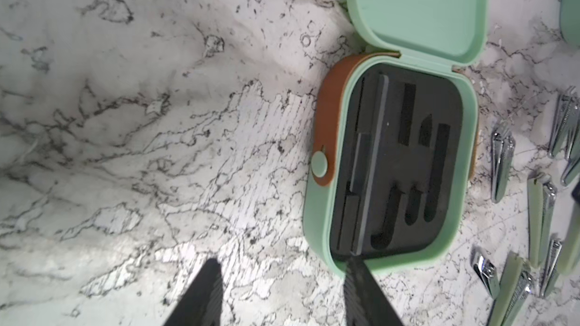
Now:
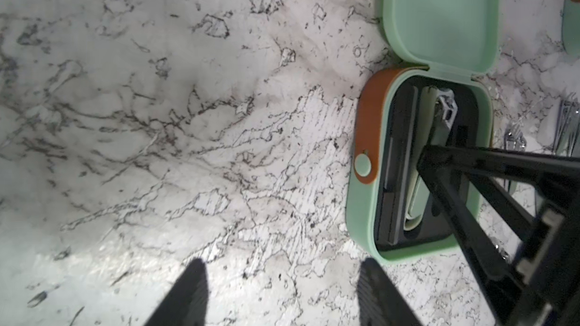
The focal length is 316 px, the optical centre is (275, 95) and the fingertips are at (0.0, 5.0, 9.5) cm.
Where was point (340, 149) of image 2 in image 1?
[286, 154]
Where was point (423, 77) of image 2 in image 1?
[393, 65]
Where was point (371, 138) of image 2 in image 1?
[327, 134]
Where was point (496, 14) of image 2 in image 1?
out of view
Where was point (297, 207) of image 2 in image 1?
[232, 221]
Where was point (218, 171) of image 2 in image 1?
[125, 182]
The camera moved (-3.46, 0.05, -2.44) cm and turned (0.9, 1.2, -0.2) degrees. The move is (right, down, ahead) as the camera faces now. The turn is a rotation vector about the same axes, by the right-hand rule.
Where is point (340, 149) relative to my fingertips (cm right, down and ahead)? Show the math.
Same point in image 1: (286, 154)
Lens distortion: small
Corrected for the turn = (286, 154) rotated by (-0.9, -1.2, 0.2) degrees = (279, 159)
Parallax in x = 279 - 340 = -61 px
Pixels from centre = 279 - 275 = 4 px
Depth = (focal length · move right - pixels from centre · move ahead) / parallax = (316 · (-3.46) - 4 · (-2.44)) / (-61) = (-1093.36 - (-9.76)) / (-61) = -1083.6 / (-61) = 17.8 cm
Right of the camera ≈ 3.6 cm
Down from the camera ≈ 2.8 cm
From the fingertips = (right, down, depth) - fingertips = (3.6, 2.8, 17.8) - (0.0, 5.0, 9.5) = (3.6, -2.2, 8.3) cm
If I closed now, would that point be between the fingertips? no
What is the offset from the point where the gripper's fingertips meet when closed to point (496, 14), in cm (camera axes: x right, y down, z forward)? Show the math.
Same point in image 1: out of view, so can't triangulate
Estimated depth ≈ 22.3 cm
Right of the camera ≈ 15.6 cm
Down from the camera ≈ -5.4 cm
From the fingertips = (right, down, depth) - fingertips = (15.6, -5.4, 22.3) - (0.0, 5.0, 9.5) = (15.6, -10.4, 12.8) cm
If I closed now, would that point be between the fingertips? no
